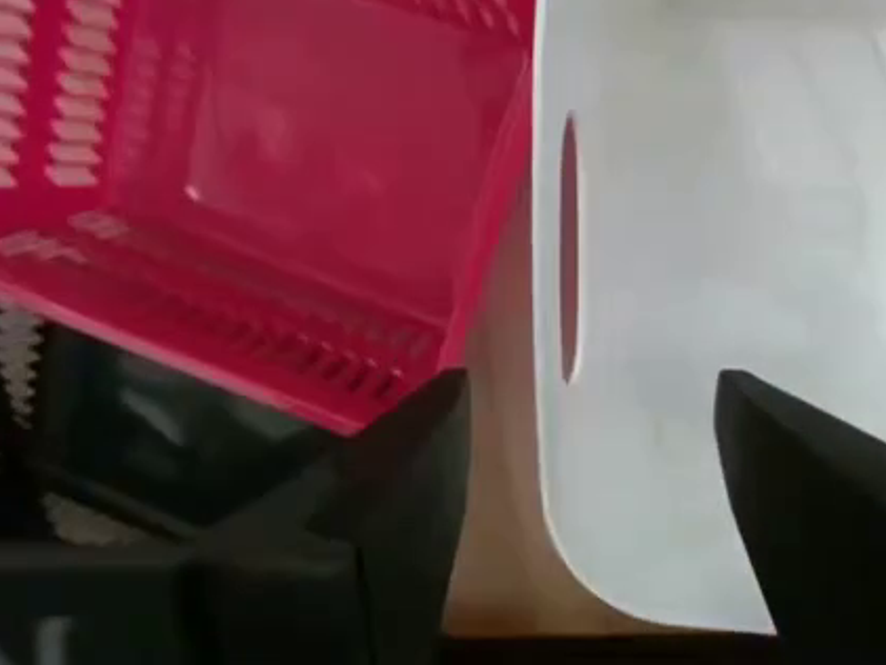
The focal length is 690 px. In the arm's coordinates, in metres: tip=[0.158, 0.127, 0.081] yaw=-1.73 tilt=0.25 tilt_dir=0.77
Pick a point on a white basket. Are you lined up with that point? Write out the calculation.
White basket: at (880, 93)
Going straight down, the gripper lands at: (636, 280)
Offset right in the image ≈ 0.064 m
Offset up in the image ≈ 0.054 m
Image right, in the arm's axes = (cos(yaw), sin(yaw)) = (cos(-1.73), sin(-1.73)) = (-0.159, -0.987)
Image up, in the arm's axes = (-sin(yaw), cos(yaw)) = (0.987, -0.159)
Move = offset right · image right + offset up · image up = 0.064 · (-0.159, -0.987) + 0.054 · (0.987, -0.159) = (0.043, -0.072) m
Goal = tip + move = (0.158, 0.127) + (0.043, -0.072) = (0.201, 0.055) m
Distance to move = √(0.043² + (-0.072)²) = 0.084 m
Lined up (within 0.02 m)? 0.084 ≥ 0.02, so no
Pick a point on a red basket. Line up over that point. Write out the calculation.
Red basket: at (207, 160)
Going straight down, the gripper lands at: (636, 280)
Offset right in the image ≈ -0.139 m
Offset up in the image ≈ 0.034 m
Image right, in the arm's axes = (cos(yaw), sin(yaw)) = (cos(-1.73), sin(-1.73)) = (-0.159, -0.987)
Image up, in the arm's axes = (-sin(yaw), cos(yaw)) = (0.987, -0.159)
Move = offset right · image right + offset up · image up = -0.139 · (-0.159, -0.987) + 0.034 · (0.987, -0.159) = (0.056, 0.132) m
Goal = tip + move = (0.158, 0.127) + (0.056, 0.132) = (0.214, 0.259) m
Distance to move = √(0.056² + 0.132²) = 0.143 m
Lined up already (within 0.02 m)? 0.143 ≥ 0.02, so no
